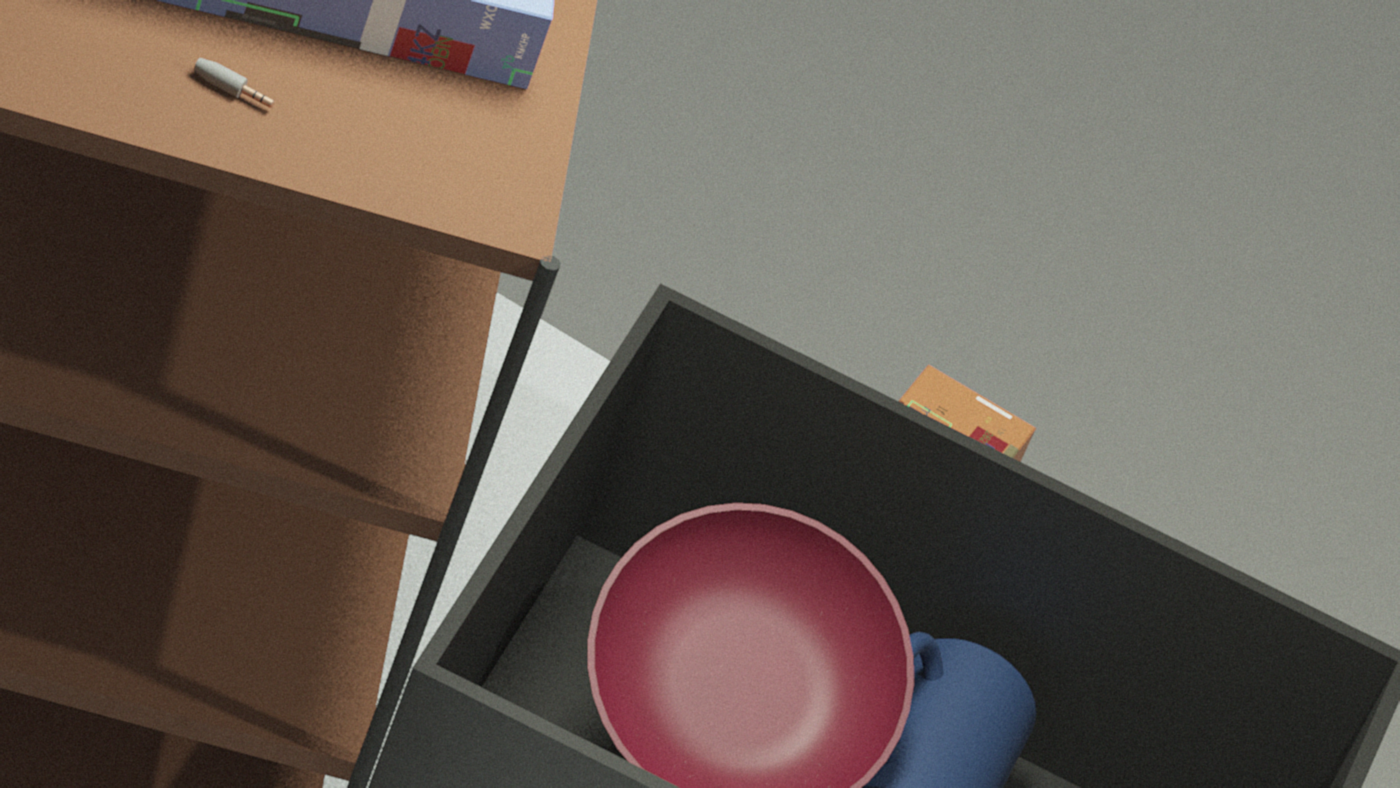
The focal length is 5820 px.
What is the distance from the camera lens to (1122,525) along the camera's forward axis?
2.747 meters

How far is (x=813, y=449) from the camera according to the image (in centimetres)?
279.0

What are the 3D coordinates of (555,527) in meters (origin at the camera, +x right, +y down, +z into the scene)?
(-0.069, 0.063, 2.765)

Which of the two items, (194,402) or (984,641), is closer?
(194,402)

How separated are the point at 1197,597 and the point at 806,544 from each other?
0.188m

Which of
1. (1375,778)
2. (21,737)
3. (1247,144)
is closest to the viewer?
(21,737)

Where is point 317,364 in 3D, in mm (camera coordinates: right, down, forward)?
(-161, -12, 2450)

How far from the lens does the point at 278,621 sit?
2555 mm

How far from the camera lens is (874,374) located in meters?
4.390

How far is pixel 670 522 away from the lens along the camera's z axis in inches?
106.93

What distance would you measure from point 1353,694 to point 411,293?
0.538 metres

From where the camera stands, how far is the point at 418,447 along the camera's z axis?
2.432 m

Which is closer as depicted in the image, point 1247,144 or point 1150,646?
point 1150,646

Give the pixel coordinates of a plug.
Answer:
(229, 81)

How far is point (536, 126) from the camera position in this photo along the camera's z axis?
235.7 centimetres

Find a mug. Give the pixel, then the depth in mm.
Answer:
(959, 719), 2763 mm

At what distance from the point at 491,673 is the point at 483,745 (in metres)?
0.233

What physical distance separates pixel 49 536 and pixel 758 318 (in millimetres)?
1878

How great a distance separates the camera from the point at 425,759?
8.481 ft
